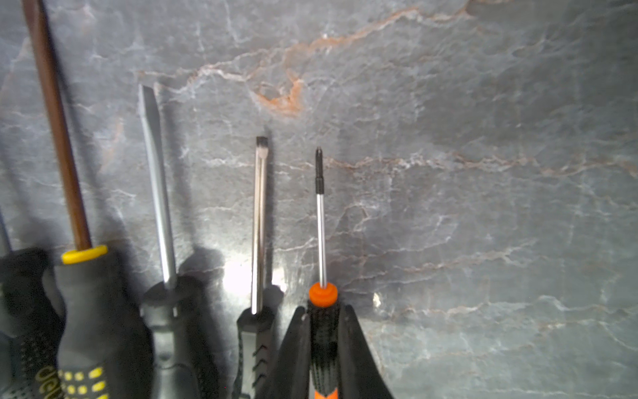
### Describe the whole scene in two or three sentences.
Several tools with dark handles are lined up side by side on a grey, marble-patterned surface with pale and rust-coloured veins. They fill the left and middle of the view, while the right side of the surface is empty. Dark gripper fingers reach in from the bottom edge around a small tool with orange accents.

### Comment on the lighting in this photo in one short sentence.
The light is uneven, with bright glare spots on the shiny surface and darker corners.

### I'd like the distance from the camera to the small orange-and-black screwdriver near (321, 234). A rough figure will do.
89 mm

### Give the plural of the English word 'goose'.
Geese

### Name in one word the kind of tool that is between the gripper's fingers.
Screwdriver

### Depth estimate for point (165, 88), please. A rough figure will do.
87 mm

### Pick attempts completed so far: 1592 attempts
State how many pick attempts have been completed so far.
1592 attempts

